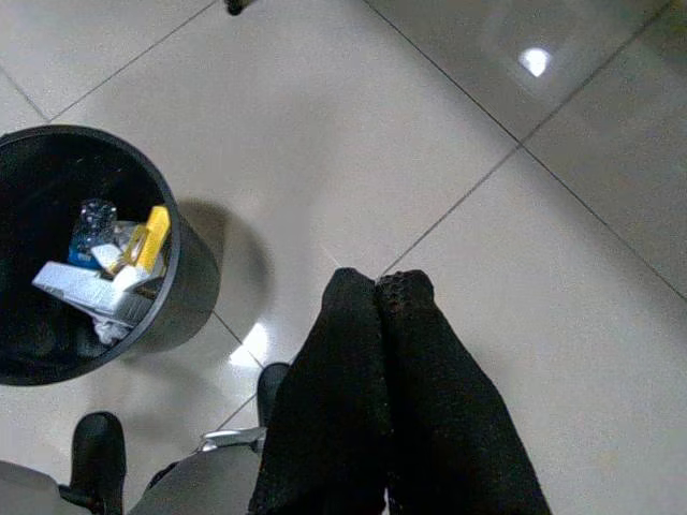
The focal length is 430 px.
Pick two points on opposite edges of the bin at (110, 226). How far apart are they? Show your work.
Physical size ≈ 21.6 cm
Edge pixels: (110, 134), (110, 359)
Size in pixels = 359 − 134 = 225 px
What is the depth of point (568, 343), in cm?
60.7
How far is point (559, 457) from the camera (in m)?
0.575
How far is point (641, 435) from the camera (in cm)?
58.6
